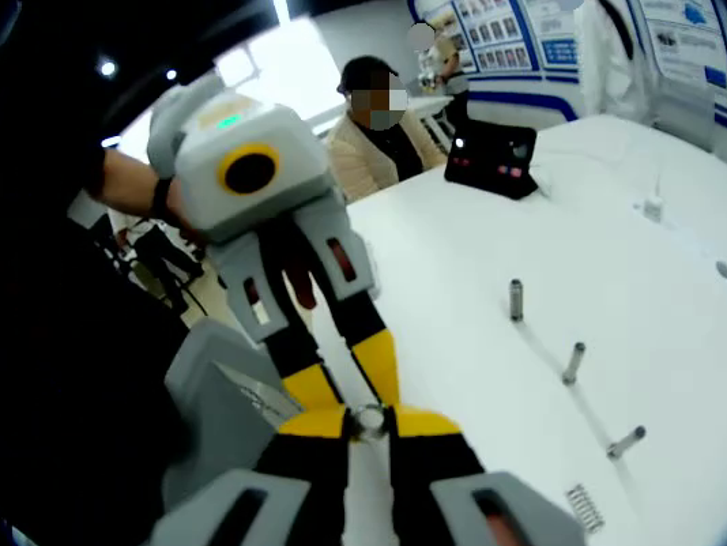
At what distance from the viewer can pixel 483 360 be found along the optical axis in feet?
0.89

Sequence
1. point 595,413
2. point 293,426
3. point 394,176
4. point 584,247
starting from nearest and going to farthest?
1. point 293,426
2. point 595,413
3. point 584,247
4. point 394,176

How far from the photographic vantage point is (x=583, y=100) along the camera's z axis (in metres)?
1.53

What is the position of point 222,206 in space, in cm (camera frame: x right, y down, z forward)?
(-6.4, -3.0, 11.7)

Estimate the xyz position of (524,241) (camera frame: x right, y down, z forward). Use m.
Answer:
(0.242, -0.047, 0.380)

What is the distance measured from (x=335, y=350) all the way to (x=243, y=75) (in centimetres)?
449.8

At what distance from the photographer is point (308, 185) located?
0.444ft

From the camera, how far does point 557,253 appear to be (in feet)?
1.09

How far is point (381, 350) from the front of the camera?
0.13 m

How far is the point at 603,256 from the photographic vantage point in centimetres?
28.8

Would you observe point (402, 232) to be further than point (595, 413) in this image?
Yes

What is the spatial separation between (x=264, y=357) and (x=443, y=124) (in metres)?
2.22

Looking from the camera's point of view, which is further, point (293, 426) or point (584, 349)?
point (584, 349)

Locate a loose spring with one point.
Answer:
[584,505]

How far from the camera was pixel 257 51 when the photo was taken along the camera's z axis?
3038 millimetres

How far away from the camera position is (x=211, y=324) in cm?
28.2

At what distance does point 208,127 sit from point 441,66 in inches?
97.25

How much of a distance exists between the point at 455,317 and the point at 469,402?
112 mm
